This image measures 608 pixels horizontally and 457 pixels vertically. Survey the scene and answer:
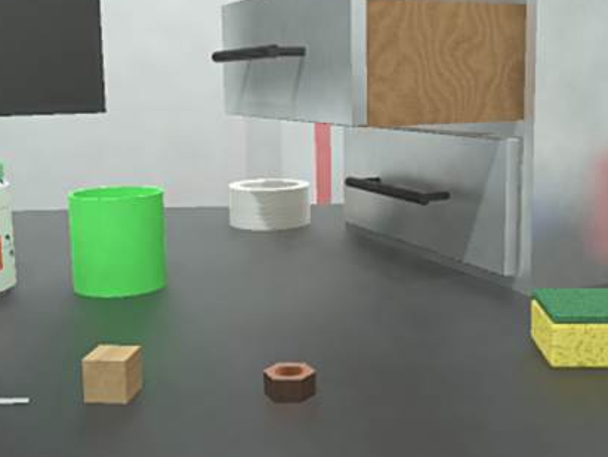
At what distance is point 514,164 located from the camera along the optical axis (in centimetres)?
63.0

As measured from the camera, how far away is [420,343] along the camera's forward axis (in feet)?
1.73

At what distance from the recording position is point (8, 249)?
666 mm

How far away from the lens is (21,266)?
773mm

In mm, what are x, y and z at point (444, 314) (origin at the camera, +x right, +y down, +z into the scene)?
(106, 64, 591)

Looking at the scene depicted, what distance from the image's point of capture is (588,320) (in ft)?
1.54

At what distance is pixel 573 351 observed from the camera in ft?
1.55

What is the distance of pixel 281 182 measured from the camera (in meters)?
1.01

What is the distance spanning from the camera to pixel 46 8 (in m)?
0.94

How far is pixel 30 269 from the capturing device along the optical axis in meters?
0.76
